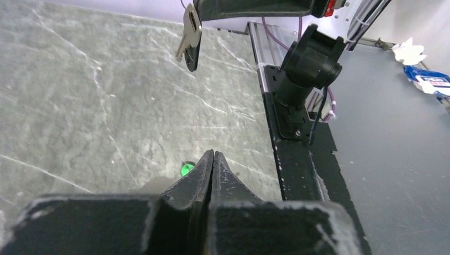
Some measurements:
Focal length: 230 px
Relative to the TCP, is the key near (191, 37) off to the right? no
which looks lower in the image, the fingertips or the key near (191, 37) the fingertips
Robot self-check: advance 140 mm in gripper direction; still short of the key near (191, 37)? no
